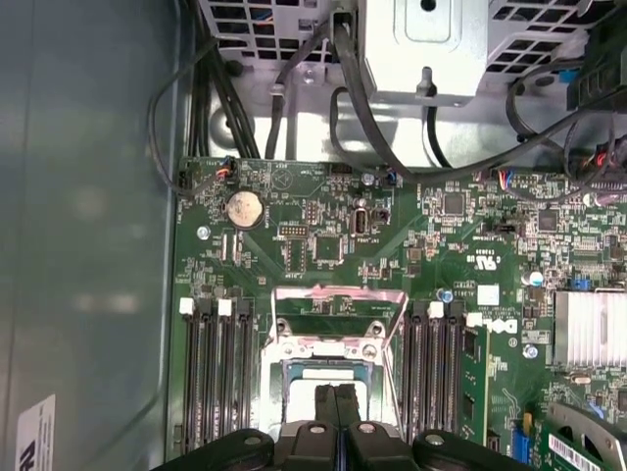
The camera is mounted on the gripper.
Along the camera's viewing axis, the point at (x=552, y=160) is 0.246 metres out.
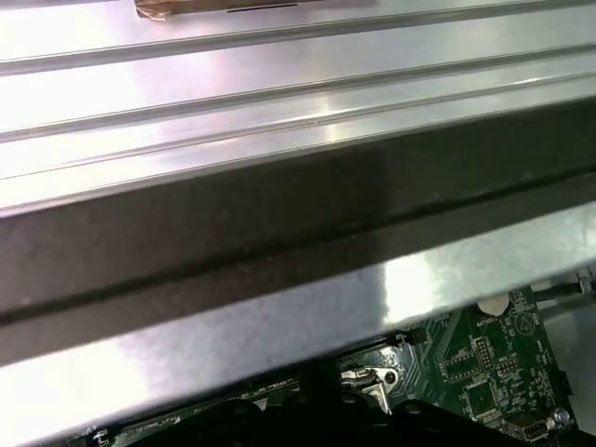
Along the camera's viewing axis, the point at (x=65, y=156) is 0.196 metres out.
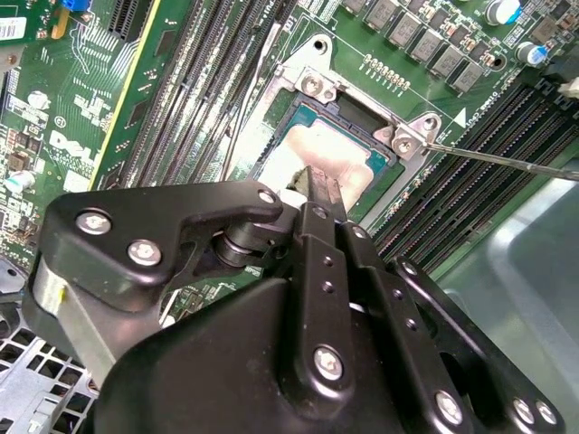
Along the camera's viewing axis, the point at (x=559, y=359) is 0.124 metres out.
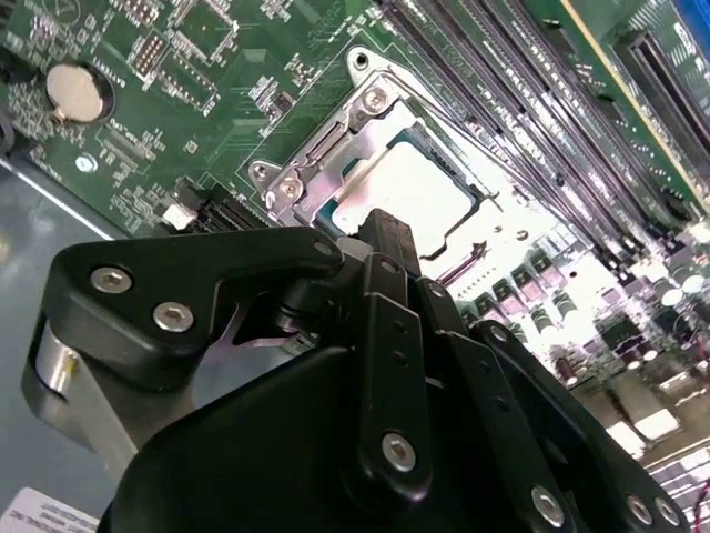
Along the camera's viewing axis, the point at (x=521, y=209) is 0.175 metres out.
